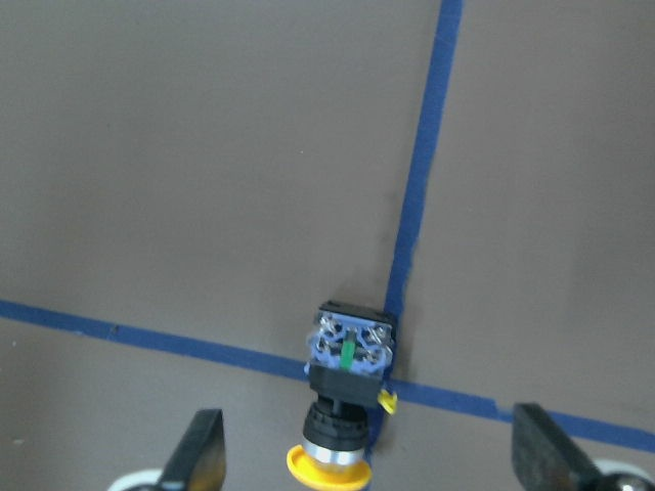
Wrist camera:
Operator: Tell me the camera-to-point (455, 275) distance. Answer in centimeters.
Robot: 22.1cm
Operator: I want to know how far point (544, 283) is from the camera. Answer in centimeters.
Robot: 21.5cm
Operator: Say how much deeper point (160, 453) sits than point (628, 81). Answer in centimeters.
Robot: 4.4cm
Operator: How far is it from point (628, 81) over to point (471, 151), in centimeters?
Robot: 7.2cm
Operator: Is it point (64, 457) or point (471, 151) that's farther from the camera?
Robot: point (64, 457)
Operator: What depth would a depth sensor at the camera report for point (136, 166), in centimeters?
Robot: 24.1cm
